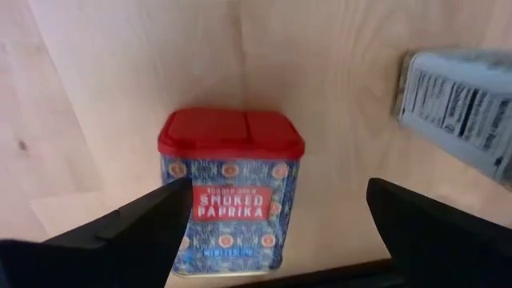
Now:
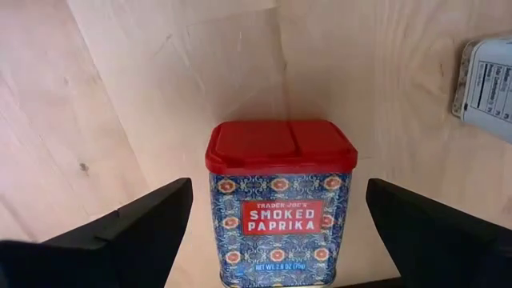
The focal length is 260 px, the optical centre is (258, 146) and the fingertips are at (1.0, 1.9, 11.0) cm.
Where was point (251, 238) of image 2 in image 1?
[201, 223]
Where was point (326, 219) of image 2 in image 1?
[274, 206]
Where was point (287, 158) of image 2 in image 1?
[239, 144]
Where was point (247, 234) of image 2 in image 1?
[197, 219]
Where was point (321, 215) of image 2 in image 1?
[269, 202]
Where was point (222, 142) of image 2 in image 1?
[176, 126]
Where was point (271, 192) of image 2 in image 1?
[222, 178]
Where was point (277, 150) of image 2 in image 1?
[230, 137]
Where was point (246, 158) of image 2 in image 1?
[199, 143]
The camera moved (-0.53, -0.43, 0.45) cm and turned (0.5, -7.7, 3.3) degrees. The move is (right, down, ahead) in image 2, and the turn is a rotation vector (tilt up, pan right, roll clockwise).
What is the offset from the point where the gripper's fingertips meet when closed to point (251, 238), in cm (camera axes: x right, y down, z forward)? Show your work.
Match in image 1: (201, 223)
Lens distortion: small
With the camera's turn undone = (201, 223) rotated by (-0.5, 7.7, -3.3) degrees = (241, 226)
Disparity in y = 226 − 238 = -12 px
Pixels from centre = 226 − 146 = 80 px
Depth = (focal length × move down − pixels from centre × move ahead) / disparity = (260 × (-0.43) − 80 × 0.45) / (-12) = (-111.8 − 36) / (-12) = -147.8 / (-12) = 12.3 cm
Right of the camera = (x − centre x) × depth / focal length = (251 − 258) × 12.3 / 260 = -0.3 cm
Down from the camera = (y − centre y) × depth / focal length = (238 − 146) × 12.3 / 260 = 4.4 cm
From the fingertips = (right, down, depth) − fingertips = (-0.3, 4.4, 12.3) − (1.0, 1.9, 11.0) = (-1.3, 2.5, 1.3) cm
Between the fingers? no
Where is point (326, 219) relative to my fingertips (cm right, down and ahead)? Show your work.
Match in image 1: (274, 206)
Lens distortion: small
With the camera's turn undone = (274, 206) rotated by (-0.5, 7.7, -3.3) degrees = (313, 207)
Disparity in x = 313 − 326 = -13 px
Pixels from centre = 313 − 258 = 55 px
Depth = (focal length × move right − pixels from centre × move ahead) / disparity = (260 × (-0.53) − 55 × 0.45) / (-13) = (-137.8 − 24.75) / (-13) = -162.55 / (-13) = 12.5 cm
Right of the camera = (x − centre x) × depth / focal length = (326 − 258) × 12.5 / 260 = 3.3 cm
Down from the camera = (y − centre y) × depth / focal length = (219 − 146) × 12.5 / 260 = 3.5 cm
From the fingertips = (right, down, depth) − fingertips = (3.3, 3.5, 12.5) − (1.0, 1.9, 11.0) = (2.3, 1.6, 1.5) cm
Between the fingers? no
